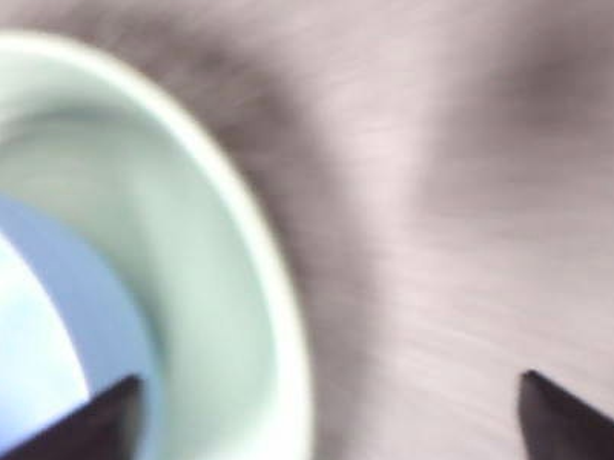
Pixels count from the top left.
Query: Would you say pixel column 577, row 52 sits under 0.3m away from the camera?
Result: Yes
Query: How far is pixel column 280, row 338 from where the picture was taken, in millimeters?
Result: 199mm
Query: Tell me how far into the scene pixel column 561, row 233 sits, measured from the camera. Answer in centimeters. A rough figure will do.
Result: 18cm
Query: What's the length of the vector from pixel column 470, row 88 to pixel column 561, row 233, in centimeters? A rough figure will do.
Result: 5cm
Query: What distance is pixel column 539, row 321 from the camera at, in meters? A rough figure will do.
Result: 0.18m
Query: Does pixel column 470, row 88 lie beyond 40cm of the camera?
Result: No
